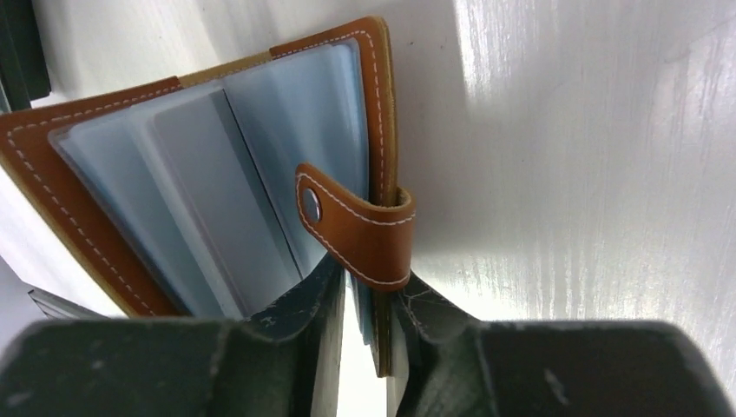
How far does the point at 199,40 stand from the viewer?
0.145 meters

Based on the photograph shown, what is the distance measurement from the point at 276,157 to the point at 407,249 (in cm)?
4.3

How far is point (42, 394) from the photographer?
0.030 meters

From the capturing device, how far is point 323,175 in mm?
91

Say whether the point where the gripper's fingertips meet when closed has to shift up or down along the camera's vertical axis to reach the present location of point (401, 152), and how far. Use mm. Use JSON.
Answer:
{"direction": "up", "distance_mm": 36}

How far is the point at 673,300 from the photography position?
105 millimetres

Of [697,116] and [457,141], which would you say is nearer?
[697,116]

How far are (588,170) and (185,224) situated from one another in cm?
10.5

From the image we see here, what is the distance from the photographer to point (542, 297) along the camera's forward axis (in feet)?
0.415

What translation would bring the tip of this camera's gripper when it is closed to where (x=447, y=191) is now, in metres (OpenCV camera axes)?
(0.028, -0.023, -0.026)

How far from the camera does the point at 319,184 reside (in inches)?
3.60

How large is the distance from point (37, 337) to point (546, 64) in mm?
105

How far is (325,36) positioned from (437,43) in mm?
33

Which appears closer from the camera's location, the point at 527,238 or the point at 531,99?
the point at 531,99

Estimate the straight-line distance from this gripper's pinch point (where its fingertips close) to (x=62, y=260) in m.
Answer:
0.431

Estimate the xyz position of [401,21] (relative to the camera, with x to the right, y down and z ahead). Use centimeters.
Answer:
(1.0, -5.2, 10.3)

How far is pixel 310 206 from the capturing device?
0.325ft

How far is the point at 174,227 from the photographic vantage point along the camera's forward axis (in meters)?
0.093

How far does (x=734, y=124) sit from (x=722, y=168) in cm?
1.0

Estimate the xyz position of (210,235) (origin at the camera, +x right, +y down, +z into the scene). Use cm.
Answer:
(-4.0, 0.7, 9.6)

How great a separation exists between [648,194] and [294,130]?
0.092 meters

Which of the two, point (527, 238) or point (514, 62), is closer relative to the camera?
point (514, 62)

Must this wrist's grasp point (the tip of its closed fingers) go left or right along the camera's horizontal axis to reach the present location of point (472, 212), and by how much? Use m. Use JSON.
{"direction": "right", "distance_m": 0.036}

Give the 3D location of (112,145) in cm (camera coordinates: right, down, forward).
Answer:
(-5.6, -1.4, 8.2)

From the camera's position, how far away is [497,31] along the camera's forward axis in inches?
3.66
